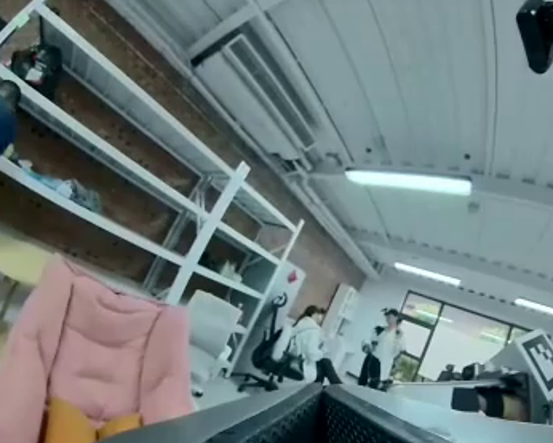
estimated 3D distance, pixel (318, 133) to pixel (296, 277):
173.6 centimeters
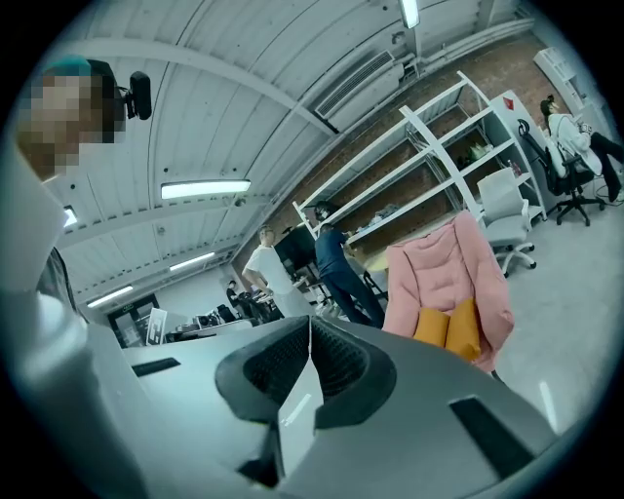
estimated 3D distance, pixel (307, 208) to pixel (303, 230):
43.5 centimeters
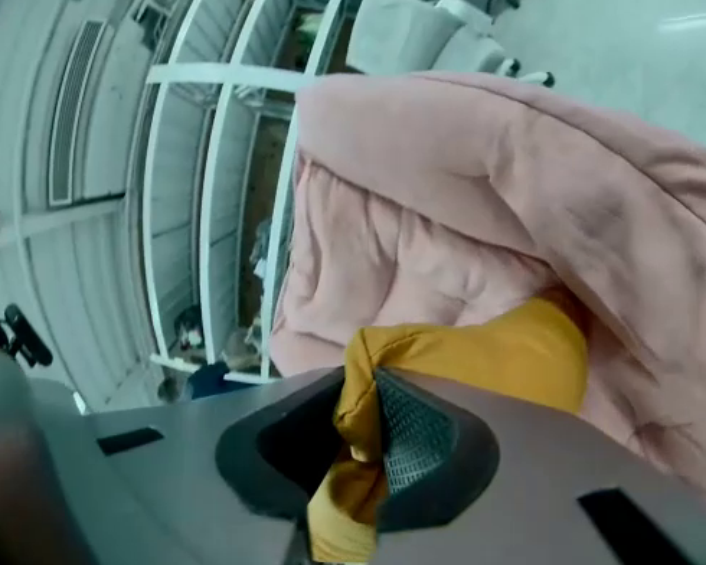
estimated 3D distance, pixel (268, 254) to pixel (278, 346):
79.9 centimeters
